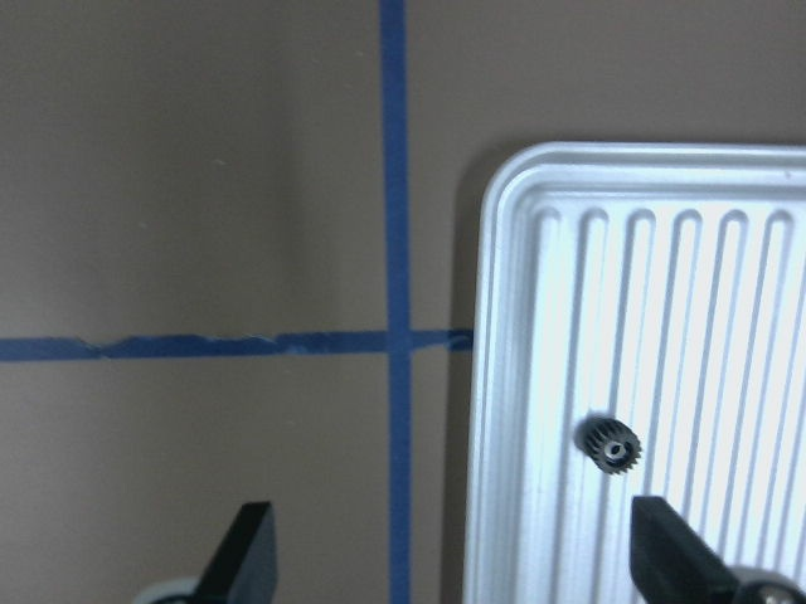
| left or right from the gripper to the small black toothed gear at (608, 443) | right |
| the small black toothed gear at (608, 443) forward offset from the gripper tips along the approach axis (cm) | 8.9 |
